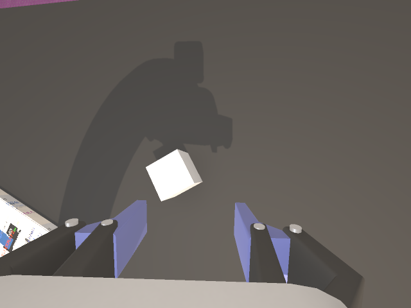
Give the depth of the block near (173, 174) relative to the camera. (Unit: cm) Number only.
20.6
Is point (380, 230) less than 10cm from the camera?
no
Less than 60cm between the lens and point (200, 179)?
yes
